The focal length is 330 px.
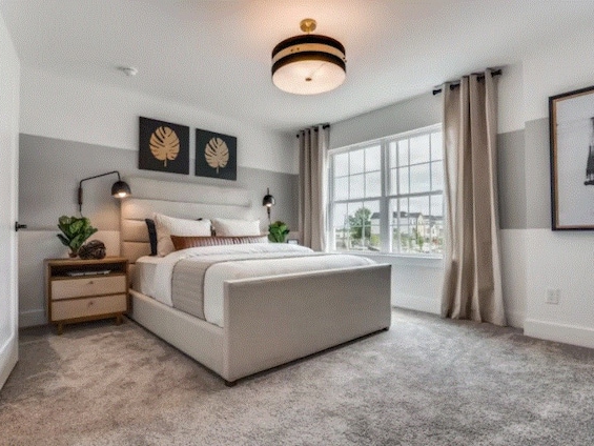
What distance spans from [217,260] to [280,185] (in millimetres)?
3011

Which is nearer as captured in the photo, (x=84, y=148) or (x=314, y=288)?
(x=314, y=288)

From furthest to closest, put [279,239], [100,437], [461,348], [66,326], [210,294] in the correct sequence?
[279,239] > [66,326] > [461,348] > [210,294] > [100,437]

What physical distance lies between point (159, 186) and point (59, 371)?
2228mm

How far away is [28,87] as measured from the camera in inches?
124

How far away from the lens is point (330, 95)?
12.6 feet

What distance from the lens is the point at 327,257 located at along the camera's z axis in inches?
112

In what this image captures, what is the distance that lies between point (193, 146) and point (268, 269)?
266cm

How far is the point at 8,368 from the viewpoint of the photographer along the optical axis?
6.64 ft

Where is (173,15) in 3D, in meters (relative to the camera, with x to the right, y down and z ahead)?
(-0.88, -1.49, 2.38)

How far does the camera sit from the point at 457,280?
3440 mm

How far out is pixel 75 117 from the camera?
134 inches

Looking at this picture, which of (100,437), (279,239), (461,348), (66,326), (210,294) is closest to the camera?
(100,437)

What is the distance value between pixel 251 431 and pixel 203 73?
3.09m

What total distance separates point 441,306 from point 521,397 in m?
1.76

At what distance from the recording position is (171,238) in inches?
128

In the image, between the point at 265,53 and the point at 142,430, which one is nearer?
the point at 142,430

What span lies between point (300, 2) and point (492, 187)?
2384 mm

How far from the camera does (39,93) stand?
3.20m

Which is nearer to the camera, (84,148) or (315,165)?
(84,148)

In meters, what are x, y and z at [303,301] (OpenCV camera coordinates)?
(0.04, 0.54, 2.30)

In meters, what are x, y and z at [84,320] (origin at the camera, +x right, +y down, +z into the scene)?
(-1.92, 0.88, 2.97)

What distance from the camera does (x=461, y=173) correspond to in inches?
134
